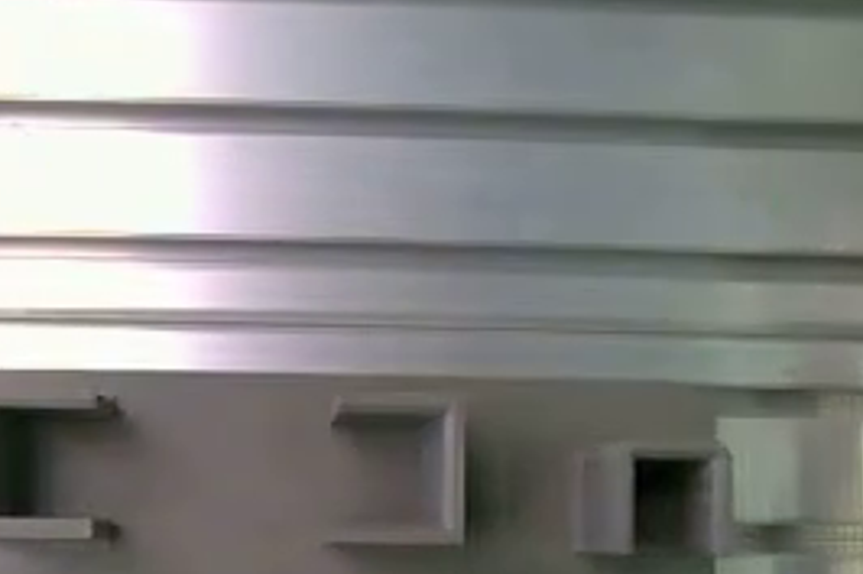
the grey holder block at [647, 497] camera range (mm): 359
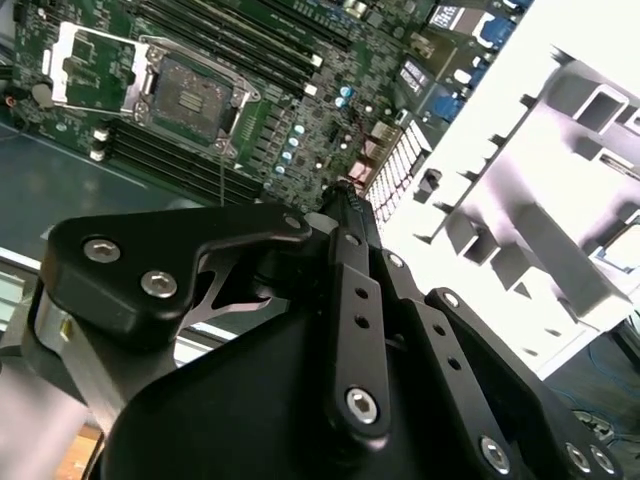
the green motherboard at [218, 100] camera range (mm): 332
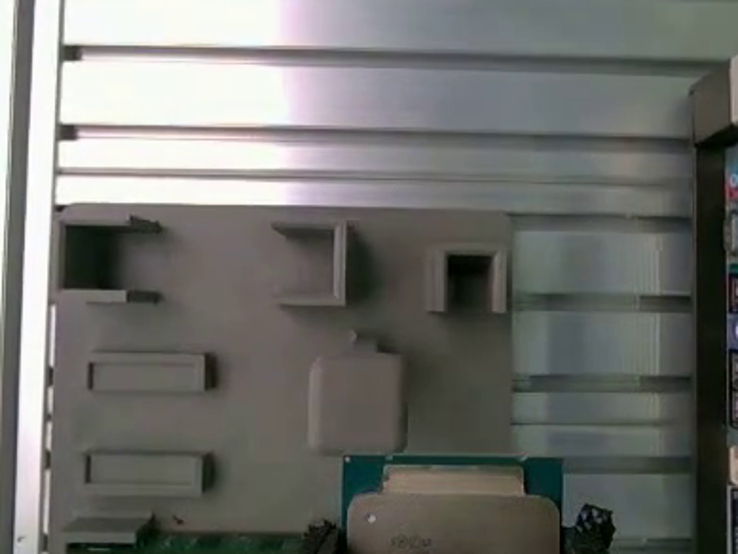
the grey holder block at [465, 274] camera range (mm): 355
